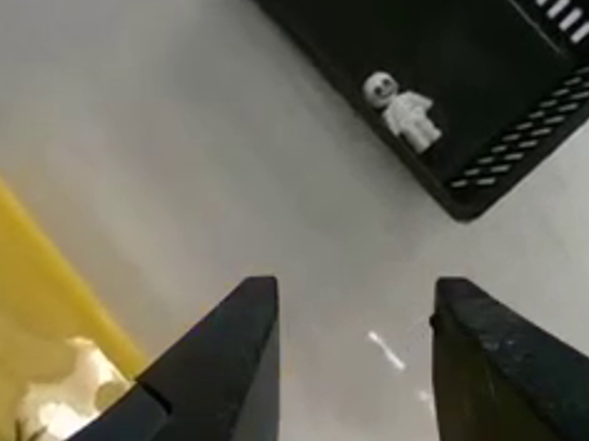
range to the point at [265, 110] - 0.32 m
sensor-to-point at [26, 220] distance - 0.26 m
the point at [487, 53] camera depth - 0.33 m
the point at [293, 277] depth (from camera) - 0.32 m
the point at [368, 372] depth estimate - 0.31 m
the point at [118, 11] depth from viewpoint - 0.33 m
